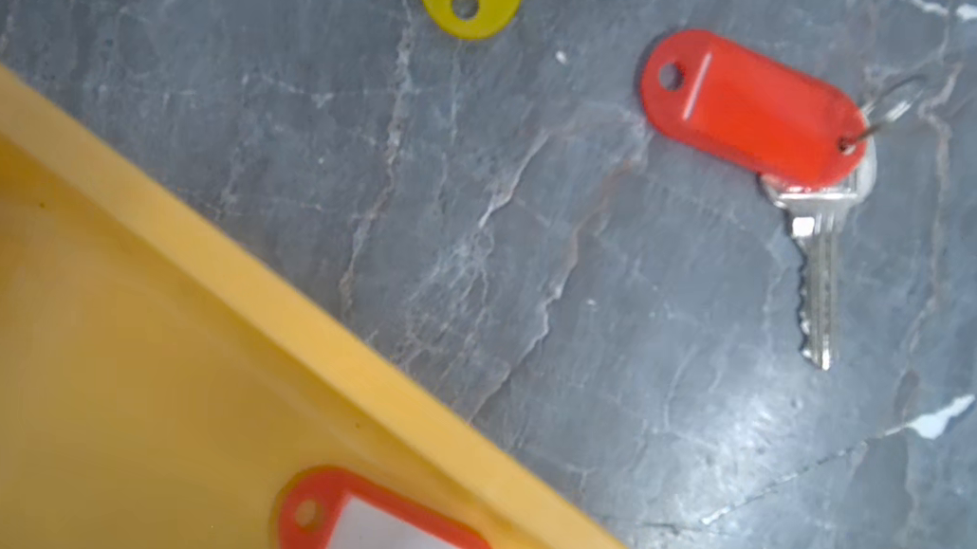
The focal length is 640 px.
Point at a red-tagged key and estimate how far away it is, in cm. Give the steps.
Pixel: (739, 106)
Edge pixels: (645, 66), (862, 158)
Size in pixels = √((862 − 645)² + (158 − 66)²) = 236 px
Physical size ≈ 5.1 cm
Depth = focal length × physical size / size in pixels = 640 × 5.1 / 236 = 13.8 cm
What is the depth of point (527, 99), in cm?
13.7
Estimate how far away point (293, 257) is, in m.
0.14
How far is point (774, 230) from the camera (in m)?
0.14
